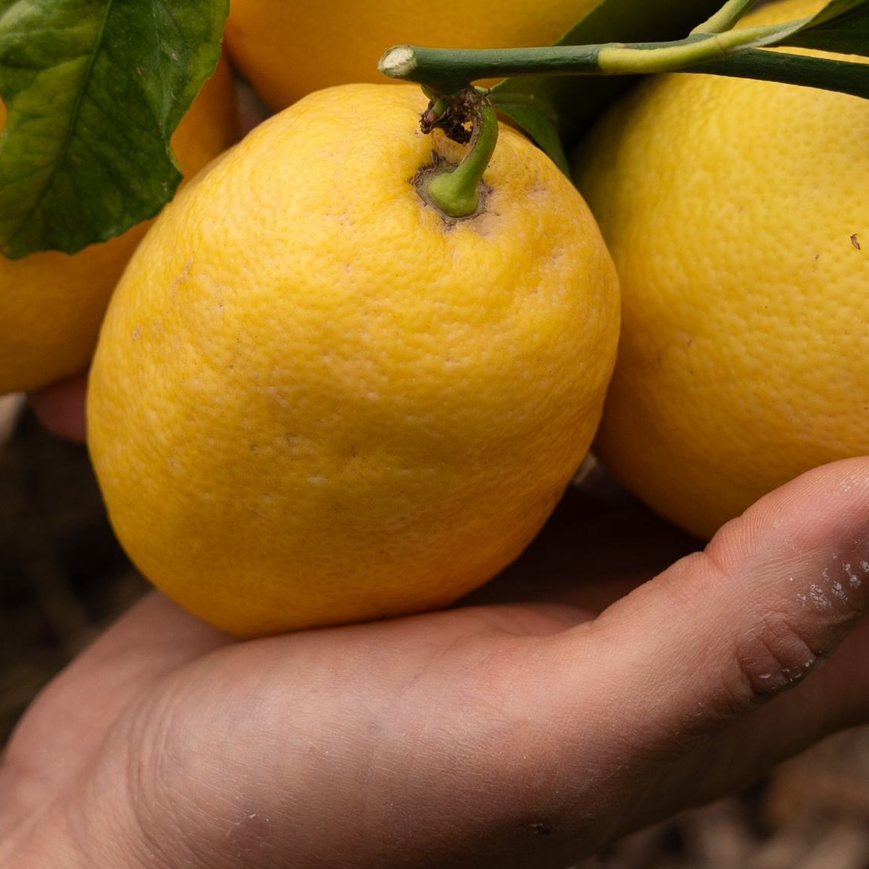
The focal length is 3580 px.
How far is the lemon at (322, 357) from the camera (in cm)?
48.5
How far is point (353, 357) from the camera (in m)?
0.451
